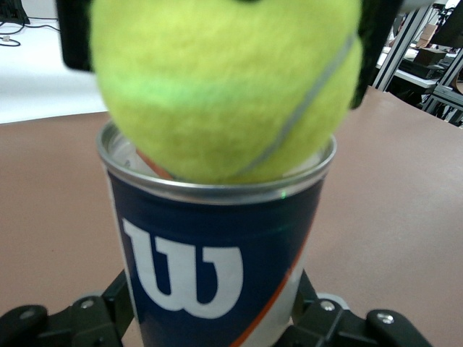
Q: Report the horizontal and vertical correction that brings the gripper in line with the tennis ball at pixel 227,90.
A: Right: 0.4 inches; up: 3.5 inches
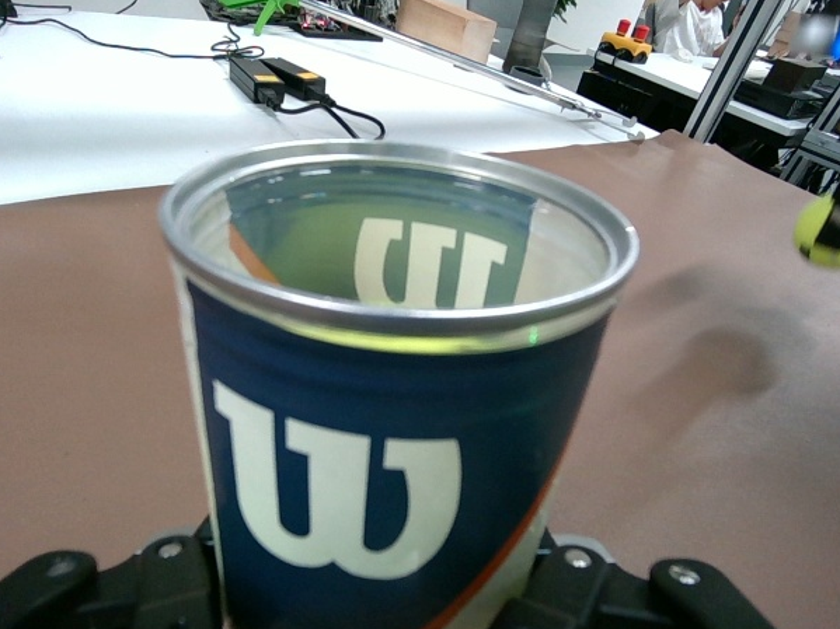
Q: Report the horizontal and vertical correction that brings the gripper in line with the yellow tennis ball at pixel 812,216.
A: Right: 12.2 inches; up: 4.5 inches
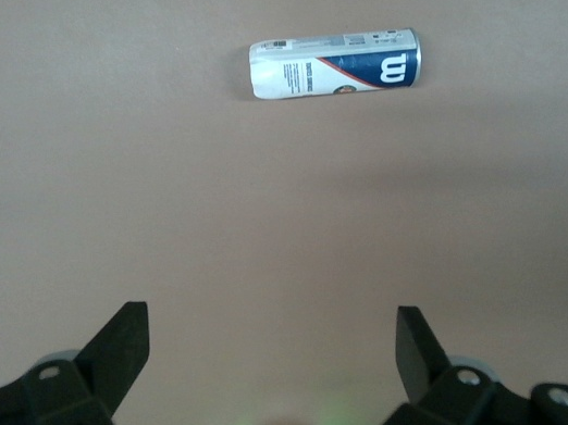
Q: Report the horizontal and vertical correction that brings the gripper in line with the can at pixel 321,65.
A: Right: 1.4 inches; up: 6.3 inches
